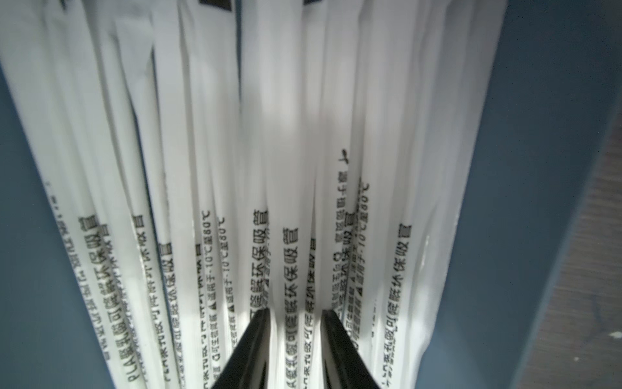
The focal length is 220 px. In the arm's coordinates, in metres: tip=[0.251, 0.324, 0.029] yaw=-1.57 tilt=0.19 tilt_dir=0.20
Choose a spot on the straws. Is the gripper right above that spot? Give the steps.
Straws: pixel (286, 151)
Spot straight below the gripper: (304, 316)
Offset right in the picture: about -0.007 m
Offset up in the picture: about 0.067 m
Picture right, in the arm's axes = (cos(yaw), sin(yaw)) = (cos(-1.57), sin(-1.57)) = (0.001, -1.000)
Picture up, in the arm's axes = (-sin(yaw), cos(yaw)) = (1.000, 0.001)
Move = offset right * picture right + offset up * picture up = -0.007 * (0.001, -1.000) + 0.067 * (1.000, 0.001) = (0.067, 0.007) m
New position = tip + move = (0.251, 0.324) + (0.067, 0.007) = (0.318, 0.331) m
Distance to move = sqrt(0.067^2 + 0.007^2) = 0.067 m
Lined up (within 0.02 m)? 0.067 >= 0.02, so no
